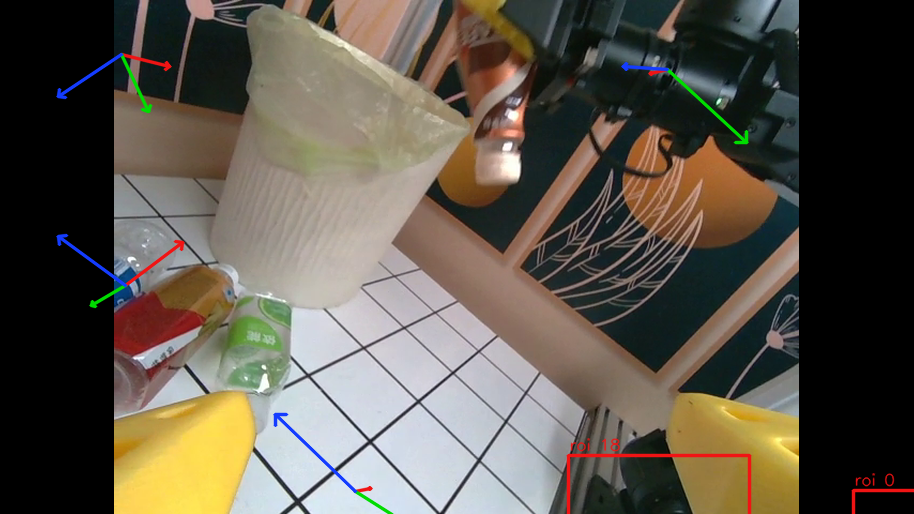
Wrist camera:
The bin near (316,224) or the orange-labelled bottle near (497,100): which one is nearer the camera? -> orange-labelled bottle
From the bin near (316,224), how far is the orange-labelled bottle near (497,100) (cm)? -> 26.1
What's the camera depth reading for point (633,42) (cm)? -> 28.3
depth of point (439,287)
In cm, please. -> 82.5
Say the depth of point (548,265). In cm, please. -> 80.5
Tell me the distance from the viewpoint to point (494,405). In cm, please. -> 60.8
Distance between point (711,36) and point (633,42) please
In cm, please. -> 5.7
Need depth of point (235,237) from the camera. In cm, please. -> 50.4
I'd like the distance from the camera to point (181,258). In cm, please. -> 50.7
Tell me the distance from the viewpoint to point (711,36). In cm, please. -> 28.8
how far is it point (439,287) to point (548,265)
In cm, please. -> 21.1
